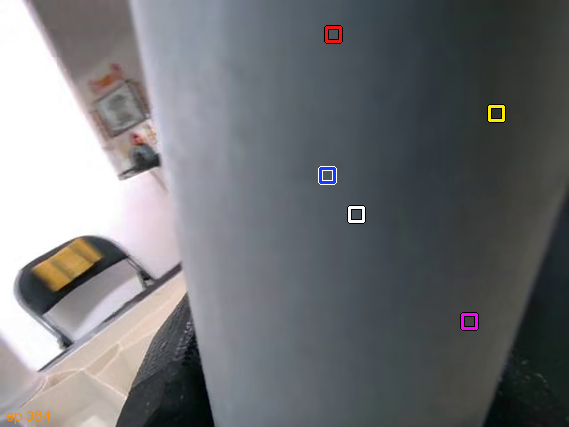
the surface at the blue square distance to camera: 41mm.
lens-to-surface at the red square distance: 37mm.
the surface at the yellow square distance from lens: 40mm.
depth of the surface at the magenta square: 52mm.
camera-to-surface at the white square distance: 43mm.
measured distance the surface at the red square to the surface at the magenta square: 43mm.
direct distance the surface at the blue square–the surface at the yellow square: 20mm.
